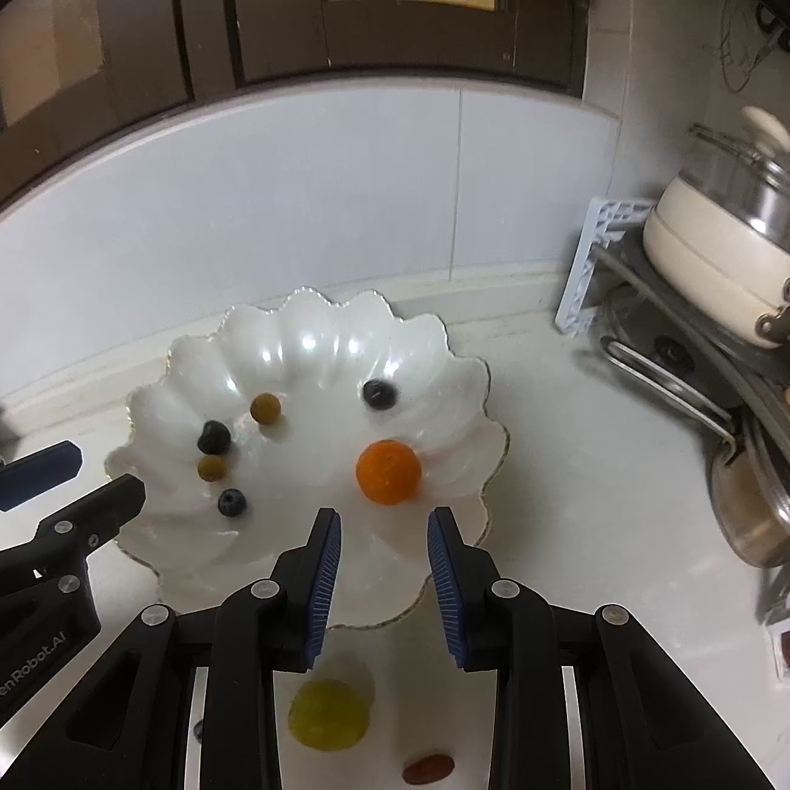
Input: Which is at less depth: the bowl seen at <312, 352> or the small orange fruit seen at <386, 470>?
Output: The small orange fruit
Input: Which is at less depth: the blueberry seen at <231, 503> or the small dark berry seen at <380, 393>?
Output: The blueberry
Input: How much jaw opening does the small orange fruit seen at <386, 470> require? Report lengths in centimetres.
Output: 4.4 cm
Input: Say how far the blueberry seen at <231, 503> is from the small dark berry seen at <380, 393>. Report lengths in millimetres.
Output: 145 mm
